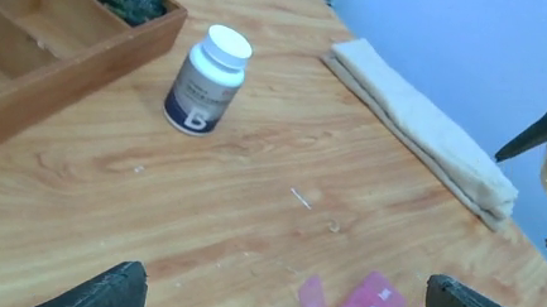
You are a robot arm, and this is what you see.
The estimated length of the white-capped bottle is 3.7 inches.
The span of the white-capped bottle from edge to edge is 1.9 inches.
